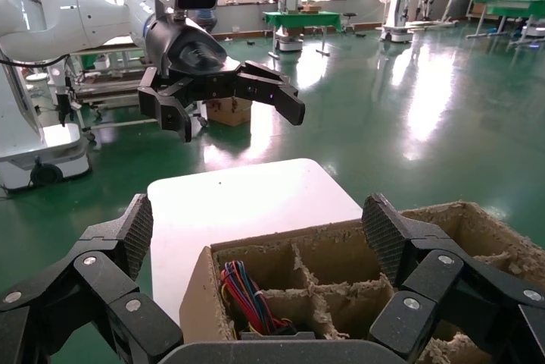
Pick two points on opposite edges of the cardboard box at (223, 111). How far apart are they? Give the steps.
Real span ≈ 45.8 cm
Opposite edges: (207, 111), (250, 111)
Span in the image = 250 − 207 = 43 px
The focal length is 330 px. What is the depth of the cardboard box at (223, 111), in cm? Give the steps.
Depth = focal length × real span ÷ span in the image = 330 × 45.8 ÷ 43 = 351.5 cm
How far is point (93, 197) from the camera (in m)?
2.38
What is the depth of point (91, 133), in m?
3.27
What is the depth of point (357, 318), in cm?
41.7
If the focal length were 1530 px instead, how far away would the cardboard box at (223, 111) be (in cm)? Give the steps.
Depth = focal length × real span ÷ span in the image = 1530 × 45.8 ÷ 43 = 1629.6 cm
